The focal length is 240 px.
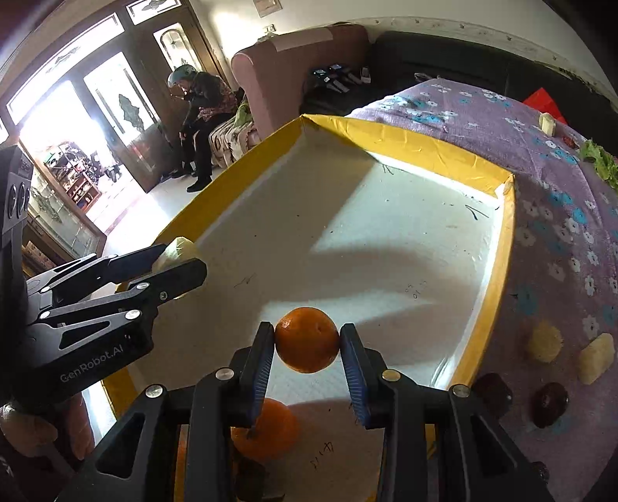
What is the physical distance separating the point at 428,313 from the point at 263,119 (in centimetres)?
126.8

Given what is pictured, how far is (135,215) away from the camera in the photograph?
2081 mm

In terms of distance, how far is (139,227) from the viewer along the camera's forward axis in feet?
6.149

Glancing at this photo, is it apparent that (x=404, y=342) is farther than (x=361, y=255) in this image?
No

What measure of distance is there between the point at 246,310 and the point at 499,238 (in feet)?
0.606

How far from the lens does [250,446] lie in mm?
83

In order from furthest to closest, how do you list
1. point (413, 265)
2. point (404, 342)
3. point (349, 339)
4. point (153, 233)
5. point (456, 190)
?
point (153, 233) → point (456, 190) → point (413, 265) → point (404, 342) → point (349, 339)

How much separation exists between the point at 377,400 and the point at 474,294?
11.1cm

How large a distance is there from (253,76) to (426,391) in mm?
1224

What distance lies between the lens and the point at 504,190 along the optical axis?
140 mm

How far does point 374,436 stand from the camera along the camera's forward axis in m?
0.097

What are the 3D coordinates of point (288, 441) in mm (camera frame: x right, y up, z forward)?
(-10, -92, 89)

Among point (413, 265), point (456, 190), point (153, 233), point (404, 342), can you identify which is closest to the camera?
point (404, 342)

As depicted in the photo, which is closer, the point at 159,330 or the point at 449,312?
the point at 449,312

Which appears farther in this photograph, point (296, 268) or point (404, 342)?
point (296, 268)

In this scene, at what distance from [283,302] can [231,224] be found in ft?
0.315

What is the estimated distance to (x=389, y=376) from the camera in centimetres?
7.2

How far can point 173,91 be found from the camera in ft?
6.409

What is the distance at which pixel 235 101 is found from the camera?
173.7 cm

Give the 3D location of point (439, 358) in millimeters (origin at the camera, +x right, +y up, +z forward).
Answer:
(76, -61, 114)

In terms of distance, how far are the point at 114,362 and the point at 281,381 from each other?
94 mm

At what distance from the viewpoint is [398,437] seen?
4.4cm

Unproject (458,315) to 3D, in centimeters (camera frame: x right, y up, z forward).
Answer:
(9.4, -3.9, 12.5)
